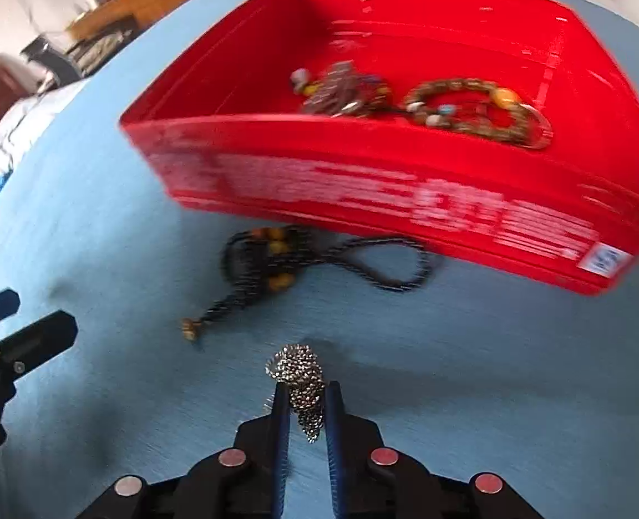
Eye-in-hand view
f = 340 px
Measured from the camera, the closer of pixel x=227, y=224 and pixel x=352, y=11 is pixel x=227, y=224.
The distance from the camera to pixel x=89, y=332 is 0.16m.
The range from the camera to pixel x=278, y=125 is 0.12m.
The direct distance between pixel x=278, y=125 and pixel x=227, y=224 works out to 0.08m.
